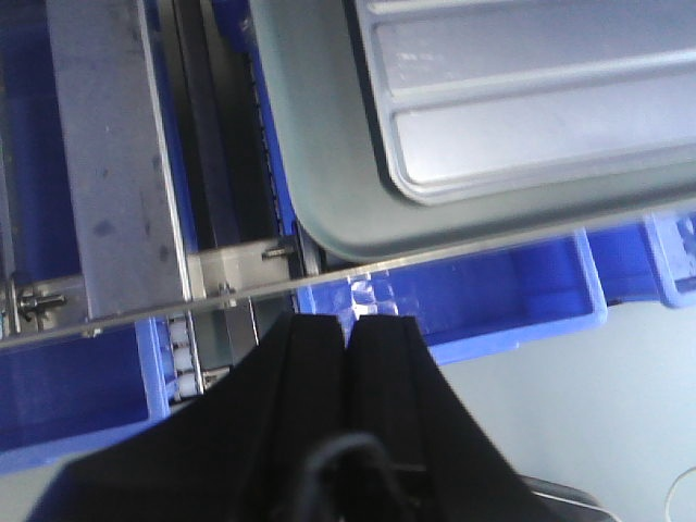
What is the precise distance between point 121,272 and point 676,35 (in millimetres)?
258

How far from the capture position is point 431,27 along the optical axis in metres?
0.228

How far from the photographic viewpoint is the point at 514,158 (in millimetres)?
220

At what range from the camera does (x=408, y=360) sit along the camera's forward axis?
0.310 ft

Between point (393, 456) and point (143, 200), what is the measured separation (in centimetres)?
17.1

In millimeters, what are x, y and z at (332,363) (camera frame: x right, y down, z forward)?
(0, 23, 94)

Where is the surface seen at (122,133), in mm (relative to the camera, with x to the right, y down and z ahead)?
(-87, -42, 219)

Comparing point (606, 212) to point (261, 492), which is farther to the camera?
point (606, 212)

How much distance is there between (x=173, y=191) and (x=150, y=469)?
0.552ft

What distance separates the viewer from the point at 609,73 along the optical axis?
228 millimetres

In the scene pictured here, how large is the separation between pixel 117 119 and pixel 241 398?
0.175 metres

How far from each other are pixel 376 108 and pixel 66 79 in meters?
0.128

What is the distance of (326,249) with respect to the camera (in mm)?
221

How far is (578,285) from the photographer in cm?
64.9

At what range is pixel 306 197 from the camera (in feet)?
0.723

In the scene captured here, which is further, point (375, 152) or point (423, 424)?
point (375, 152)

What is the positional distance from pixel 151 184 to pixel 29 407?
629mm

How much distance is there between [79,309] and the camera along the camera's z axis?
212mm

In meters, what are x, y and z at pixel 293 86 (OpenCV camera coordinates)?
(-0.018, -0.064, 0.228)

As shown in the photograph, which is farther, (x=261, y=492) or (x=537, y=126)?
(x=537, y=126)

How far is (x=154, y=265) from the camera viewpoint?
0.690 feet
